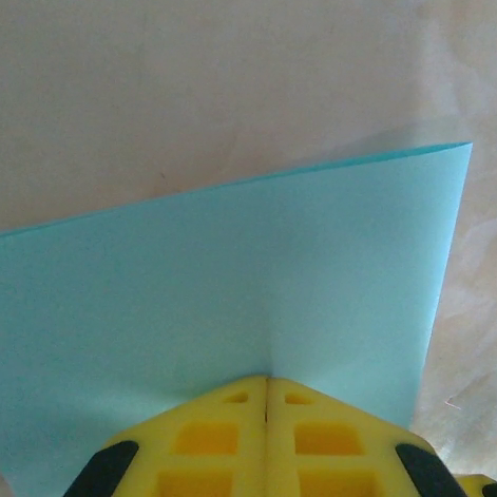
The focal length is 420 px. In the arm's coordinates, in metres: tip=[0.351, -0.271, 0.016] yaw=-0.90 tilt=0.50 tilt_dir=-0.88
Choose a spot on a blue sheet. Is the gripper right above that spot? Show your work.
Blue sheet: at (249, 276)
Spot straight below the gripper: (264, 395)
Error right in the image ≈ -0.004 m
Error up in the image ≈ 0.032 m
Image right, in the arm's axes = (cos(yaw), sin(yaw)) = (cos(-0.90), sin(-0.90)) = (0.622, -0.783)
Image up, in the arm's axes = (-sin(yaw), cos(yaw)) = (0.783, 0.622)
Move = error right · image right + error up · image up = -0.004 · (0.622, -0.783) + 0.032 · (0.783, 0.622) = (0.023, 0.023) m
Target = tip + move = (0.351, -0.271) + (0.023, 0.023) = (0.374, -0.248) m
Length of the move = √(0.023² + 0.023²) = 0.033 m
Lined up (within 0.02 m)? 0.033 ≥ 0.02, so no
